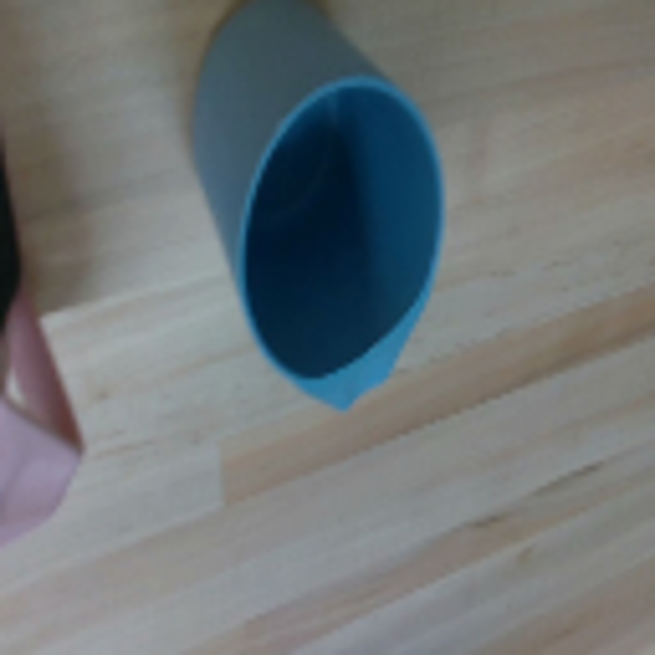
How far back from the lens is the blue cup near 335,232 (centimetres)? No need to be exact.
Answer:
approximately 30 centimetres
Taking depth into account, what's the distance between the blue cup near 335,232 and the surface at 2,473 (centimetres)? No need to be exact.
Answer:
approximately 16 centimetres
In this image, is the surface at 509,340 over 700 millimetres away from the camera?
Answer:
no
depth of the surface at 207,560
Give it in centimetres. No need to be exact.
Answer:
approximately 38 centimetres
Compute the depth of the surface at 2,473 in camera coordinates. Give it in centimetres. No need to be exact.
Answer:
approximately 20 centimetres
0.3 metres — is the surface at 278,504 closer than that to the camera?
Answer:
no
